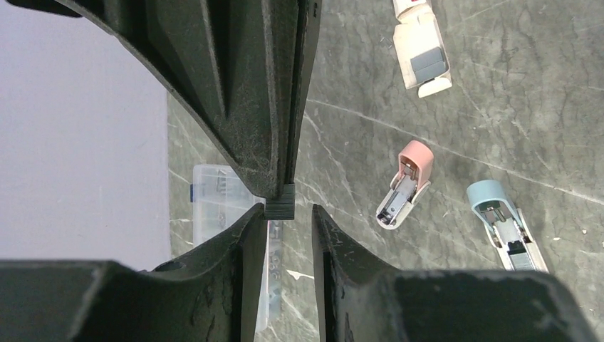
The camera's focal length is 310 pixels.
### Let me know the depth of the point at <237, 294>. No need to be exact.
8 centimeters

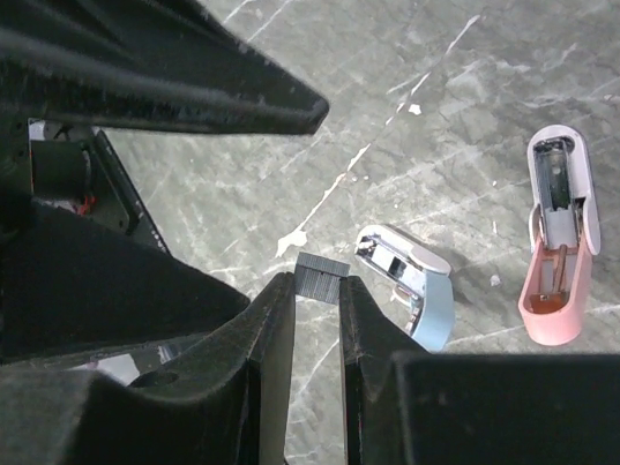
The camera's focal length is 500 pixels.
### Let me know the depth of the point at <158, 53>. No need to be exact.
9 centimeters

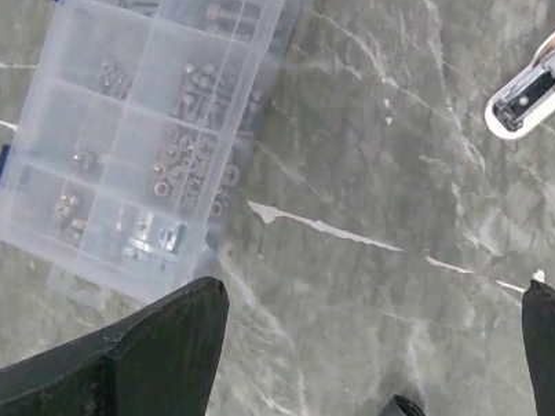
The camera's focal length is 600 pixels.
### Let me know the depth of the point at <497, 285>. No need to be exact.
30 centimeters

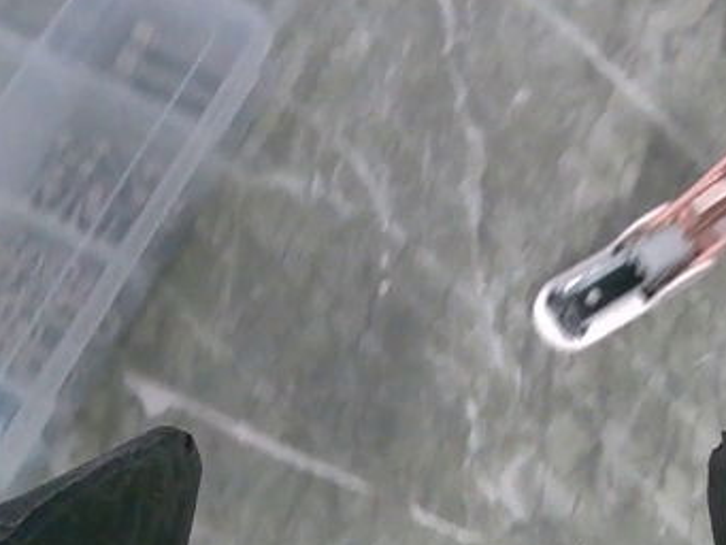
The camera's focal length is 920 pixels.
### Let me know the depth of the point at <184, 196>. No need to be exact.
36 centimeters

